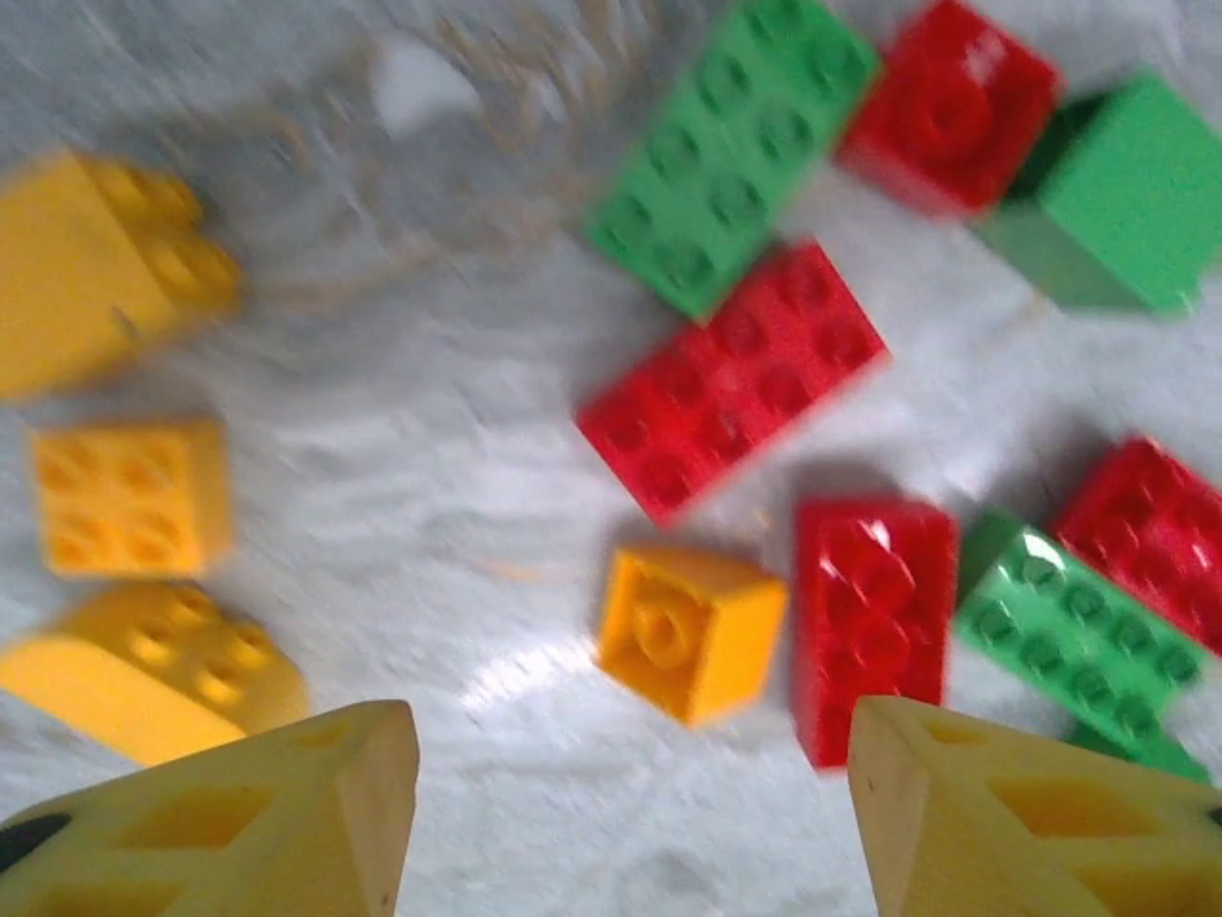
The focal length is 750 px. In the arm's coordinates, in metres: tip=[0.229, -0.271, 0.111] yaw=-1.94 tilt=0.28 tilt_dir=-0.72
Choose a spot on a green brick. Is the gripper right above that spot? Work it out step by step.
Green brick: at (783, 75)
Spot straight below the gripper: (592, 533)
Offset right in the image ≈ 0.038 m
Offset up in the image ≈ 0.099 m
Image right, in the arm's axes = (cos(yaw), sin(yaw)) = (cos(-1.94), sin(-1.94)) = (-0.361, -0.933)
Image up, in the arm's axes = (-sin(yaw), cos(yaw)) = (0.933, -0.361)
Move = offset right × image right + offset up × image up = 0.038 × (-0.361, -0.933) + 0.099 × (0.933, -0.361) = (0.079, -0.071) m
Target = tip + move = (0.229, -0.271) + (0.079, -0.071) = (0.308, -0.342) m
Distance to move = √(0.079² + (-0.071)²) = 0.106 m
Lined up (within 0.02 m)? 0.106 ≥ 0.02, so no
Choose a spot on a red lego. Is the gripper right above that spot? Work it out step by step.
Red lego: at (791, 335)
Spot straight below the gripper: (592, 533)
Offset right in the image ≈ 0.042 m
Offset up in the image ≈ 0.049 m
Image right, in the arm's axes = (cos(yaw), sin(yaw)) = (cos(-1.94), sin(-1.94)) = (-0.361, -0.933)
Image up, in the arm's axes = (-sin(yaw), cos(yaw)) = (0.933, -0.361)
Move = offset right × image right + offset up × image up = 0.042 × (-0.361, -0.933) + 0.049 × (0.933, -0.361) = (0.031, -0.057) m
Target = tip + move = (0.229, -0.271) + (0.031, -0.057) = (0.260, -0.328) m
Distance to move = √(0.031² + (-0.057)²) = 0.065 m
Lined up (within 0.02 m)? 0.065 ≥ 0.02, so no
